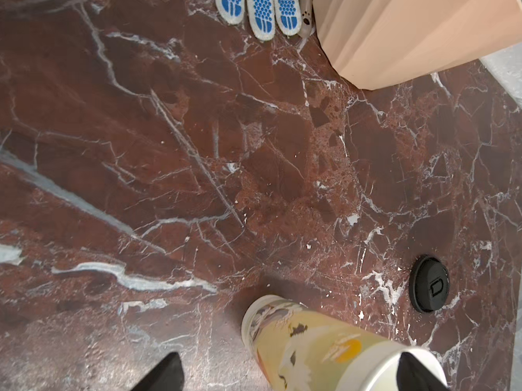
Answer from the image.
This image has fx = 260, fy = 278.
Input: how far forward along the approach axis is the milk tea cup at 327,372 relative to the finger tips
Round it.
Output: It's 3 centimetres.
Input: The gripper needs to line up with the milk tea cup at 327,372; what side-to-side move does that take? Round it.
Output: Something like 2 centimetres right.
